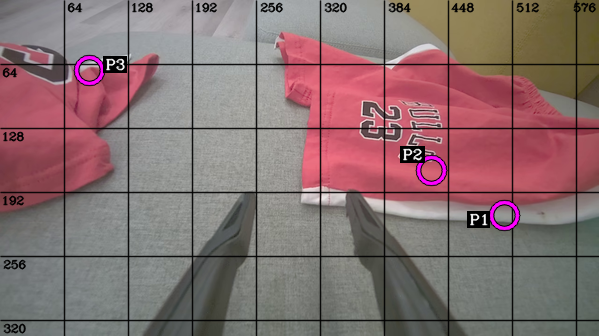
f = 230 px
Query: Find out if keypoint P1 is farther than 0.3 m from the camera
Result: Nope
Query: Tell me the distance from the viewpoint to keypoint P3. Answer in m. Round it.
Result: About 0.18 m
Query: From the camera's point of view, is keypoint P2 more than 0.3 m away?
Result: Nope
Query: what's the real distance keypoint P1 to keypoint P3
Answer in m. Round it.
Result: About 0.34 m
